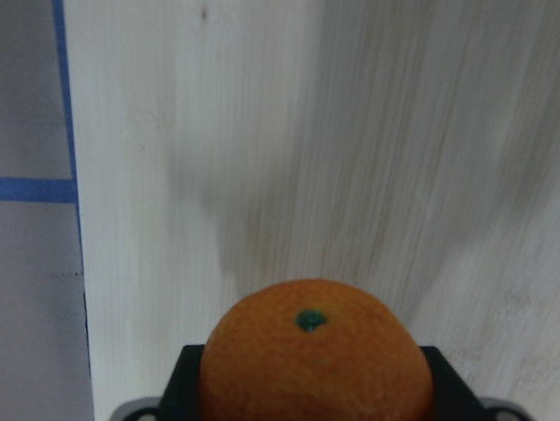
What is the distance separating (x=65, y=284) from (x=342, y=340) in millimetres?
131

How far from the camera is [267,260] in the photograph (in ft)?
0.578

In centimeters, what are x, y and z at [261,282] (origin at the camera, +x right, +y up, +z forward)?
(-0.7, -2.8, 18.0)

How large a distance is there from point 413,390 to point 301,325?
0.032 metres

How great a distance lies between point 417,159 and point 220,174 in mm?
70

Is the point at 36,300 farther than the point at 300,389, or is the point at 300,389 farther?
the point at 36,300

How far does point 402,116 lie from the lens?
0.156m

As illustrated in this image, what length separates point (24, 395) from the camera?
21.8 centimetres

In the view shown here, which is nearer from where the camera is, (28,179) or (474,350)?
(28,179)

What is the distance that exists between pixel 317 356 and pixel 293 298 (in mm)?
24

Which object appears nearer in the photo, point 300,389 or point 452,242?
point 300,389

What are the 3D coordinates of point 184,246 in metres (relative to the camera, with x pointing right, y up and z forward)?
(-0.036, -0.014, 0.173)

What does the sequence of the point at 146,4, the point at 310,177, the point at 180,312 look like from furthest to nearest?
the point at 180,312, the point at 310,177, the point at 146,4

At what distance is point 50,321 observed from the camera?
20.1cm

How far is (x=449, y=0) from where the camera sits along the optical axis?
142mm

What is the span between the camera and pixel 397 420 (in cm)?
11.0

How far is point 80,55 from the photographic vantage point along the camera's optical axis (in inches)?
5.70

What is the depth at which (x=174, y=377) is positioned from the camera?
12.9 centimetres

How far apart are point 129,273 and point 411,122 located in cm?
11.9

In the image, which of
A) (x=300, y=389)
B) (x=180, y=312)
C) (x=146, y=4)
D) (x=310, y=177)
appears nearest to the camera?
(x=300, y=389)

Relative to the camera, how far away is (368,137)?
15.8 cm

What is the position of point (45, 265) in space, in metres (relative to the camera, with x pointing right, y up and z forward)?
(-0.098, -0.023, 0.190)

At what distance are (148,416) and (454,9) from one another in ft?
0.478
